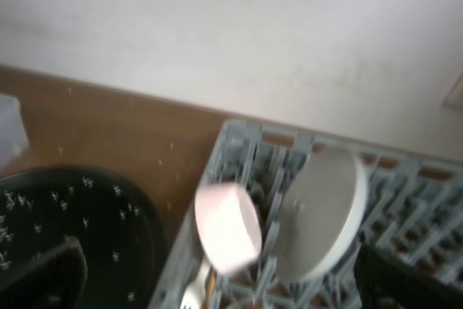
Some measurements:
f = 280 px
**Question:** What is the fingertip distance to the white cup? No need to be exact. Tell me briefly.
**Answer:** Measured from the fingertips, the white cup is 9 inches away.

